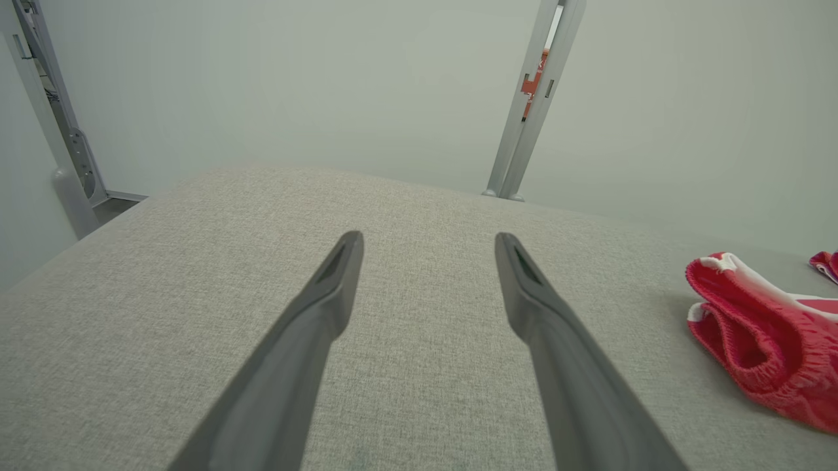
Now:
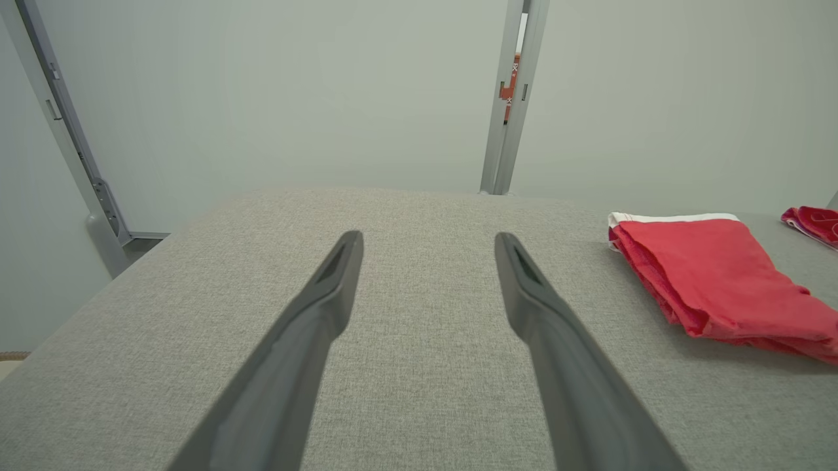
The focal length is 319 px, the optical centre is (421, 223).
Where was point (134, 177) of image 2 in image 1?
[114, 131]
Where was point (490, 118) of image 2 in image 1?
[509, 112]
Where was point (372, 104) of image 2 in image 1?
[381, 80]
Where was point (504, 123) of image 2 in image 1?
[522, 119]
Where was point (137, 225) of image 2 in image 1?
[114, 184]
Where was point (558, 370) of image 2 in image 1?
on the gripper
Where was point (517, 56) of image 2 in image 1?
[545, 52]
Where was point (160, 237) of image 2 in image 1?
[137, 199]
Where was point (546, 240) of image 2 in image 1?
[566, 264]
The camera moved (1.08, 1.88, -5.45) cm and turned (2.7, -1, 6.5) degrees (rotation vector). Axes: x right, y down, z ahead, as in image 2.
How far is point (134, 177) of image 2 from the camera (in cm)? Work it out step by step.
In image 1: (114, 131)
Lens distortion: too large to triangulate
Depth by eye ~ 78.7 cm
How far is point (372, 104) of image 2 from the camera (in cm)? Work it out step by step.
In image 1: (381, 80)
Lens distortion: small
Without the rotation = (381, 80) rotated by (-2.7, 1, -6.5) degrees = (373, 103)
Disparity in x = 373 - 372 = 1 px, too small to triangulate
Depth by eye ~ 71.3 cm
